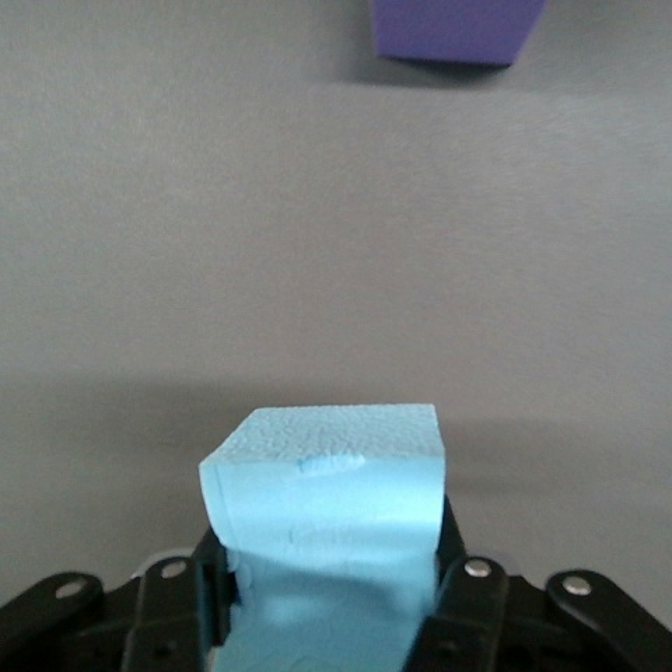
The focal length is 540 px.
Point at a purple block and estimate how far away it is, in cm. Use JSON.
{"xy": [457, 30], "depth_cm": 21.1}
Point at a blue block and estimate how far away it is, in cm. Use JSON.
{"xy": [326, 539], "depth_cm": 12.5}
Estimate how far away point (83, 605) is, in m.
0.108
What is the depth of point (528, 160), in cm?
24.3
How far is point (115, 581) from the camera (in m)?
0.275
